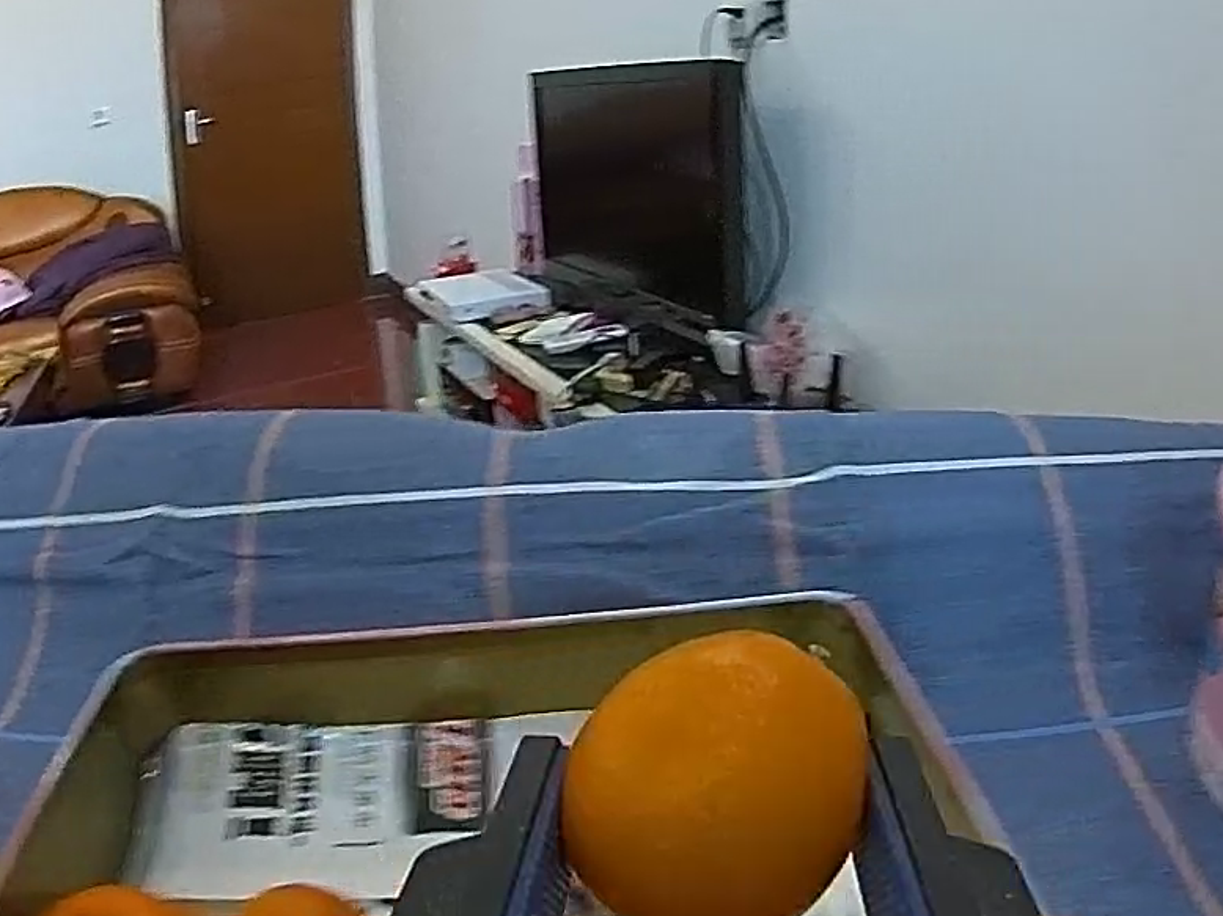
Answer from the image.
In camera depth, does carrying the orange at (716, 787) to the tray at (68, 769) take it farther from the lens or closer to the lens? -> Farther.
Which horizontal direction in the frame leads the tray at (68, 769) to the orange at (716, 787)? -> Right.
Does the orange at (716, 787) measure more than 5 cm in width? True or false? -> False.
